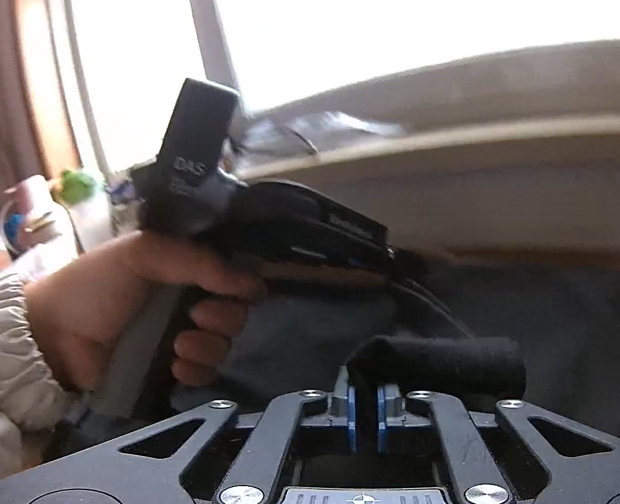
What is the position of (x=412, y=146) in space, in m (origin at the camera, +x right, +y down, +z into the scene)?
(0.087, -0.093, 0.348)

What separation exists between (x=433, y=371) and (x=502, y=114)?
39.1 cm

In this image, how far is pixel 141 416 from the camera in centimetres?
20.9

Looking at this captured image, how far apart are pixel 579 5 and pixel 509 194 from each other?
24.9 centimetres

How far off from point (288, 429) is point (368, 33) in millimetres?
530

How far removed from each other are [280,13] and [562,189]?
47.0 cm

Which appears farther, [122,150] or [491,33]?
[122,150]

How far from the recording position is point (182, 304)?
22.1 cm

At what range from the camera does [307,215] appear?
217 millimetres

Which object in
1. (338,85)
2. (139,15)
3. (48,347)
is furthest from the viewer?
(139,15)

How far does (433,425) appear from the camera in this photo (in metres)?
0.08

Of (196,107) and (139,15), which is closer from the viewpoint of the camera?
(196,107)

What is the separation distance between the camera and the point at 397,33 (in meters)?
0.47

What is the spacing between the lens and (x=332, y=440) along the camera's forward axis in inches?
3.40

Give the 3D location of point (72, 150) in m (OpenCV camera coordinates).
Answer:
(-0.710, -0.306, 1.066)

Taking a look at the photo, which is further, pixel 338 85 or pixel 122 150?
pixel 122 150

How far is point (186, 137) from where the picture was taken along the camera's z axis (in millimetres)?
212

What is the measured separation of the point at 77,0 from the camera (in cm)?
91.8

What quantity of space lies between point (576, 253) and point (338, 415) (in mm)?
319

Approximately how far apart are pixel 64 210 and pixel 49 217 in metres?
0.05

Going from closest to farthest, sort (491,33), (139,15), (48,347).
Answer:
(48,347) → (491,33) → (139,15)

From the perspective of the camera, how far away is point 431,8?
17.01 inches

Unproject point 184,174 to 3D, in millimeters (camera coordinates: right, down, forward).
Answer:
(-67, -41, 213)
